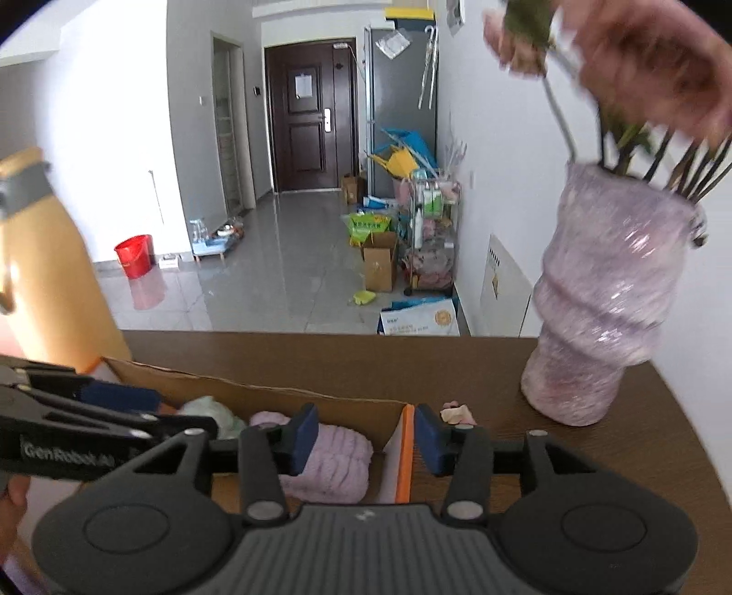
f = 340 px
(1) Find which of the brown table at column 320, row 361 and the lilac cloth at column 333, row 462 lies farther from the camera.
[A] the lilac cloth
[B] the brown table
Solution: B
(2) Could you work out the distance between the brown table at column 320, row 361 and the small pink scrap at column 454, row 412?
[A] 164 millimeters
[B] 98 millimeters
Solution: A
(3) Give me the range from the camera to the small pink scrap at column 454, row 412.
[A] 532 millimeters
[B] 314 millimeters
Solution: B
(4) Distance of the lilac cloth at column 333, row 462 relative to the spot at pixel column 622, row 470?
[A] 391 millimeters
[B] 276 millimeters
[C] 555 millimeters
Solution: B
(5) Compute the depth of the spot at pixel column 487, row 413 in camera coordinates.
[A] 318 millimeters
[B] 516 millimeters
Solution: A
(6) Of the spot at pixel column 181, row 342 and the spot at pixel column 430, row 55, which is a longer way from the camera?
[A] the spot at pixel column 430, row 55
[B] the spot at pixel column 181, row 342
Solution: A
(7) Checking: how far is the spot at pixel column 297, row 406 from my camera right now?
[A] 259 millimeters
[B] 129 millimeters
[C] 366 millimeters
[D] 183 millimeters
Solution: A
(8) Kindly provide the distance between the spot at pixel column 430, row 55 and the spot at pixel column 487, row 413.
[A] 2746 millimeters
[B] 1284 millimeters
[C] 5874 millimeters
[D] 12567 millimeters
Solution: A
